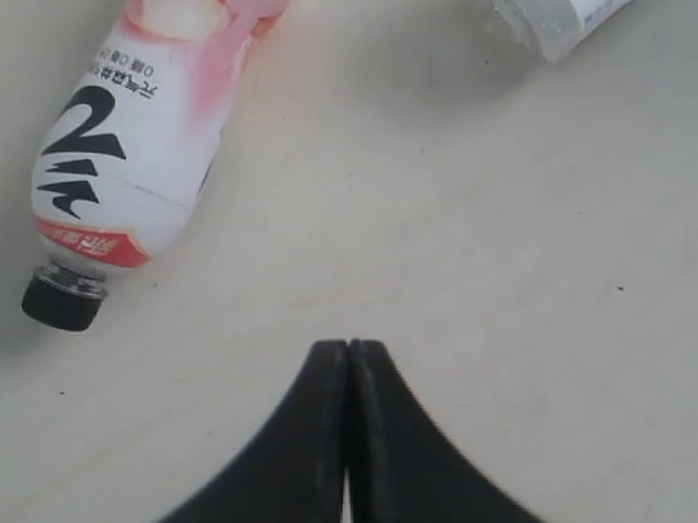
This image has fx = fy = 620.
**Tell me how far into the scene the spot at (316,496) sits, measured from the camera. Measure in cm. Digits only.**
7.1

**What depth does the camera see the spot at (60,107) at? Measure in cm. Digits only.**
31.6

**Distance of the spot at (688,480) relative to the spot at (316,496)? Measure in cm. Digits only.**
27.5

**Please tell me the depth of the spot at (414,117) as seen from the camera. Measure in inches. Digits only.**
11.8

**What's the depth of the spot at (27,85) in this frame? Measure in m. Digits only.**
0.318

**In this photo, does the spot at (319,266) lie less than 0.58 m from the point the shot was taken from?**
Yes

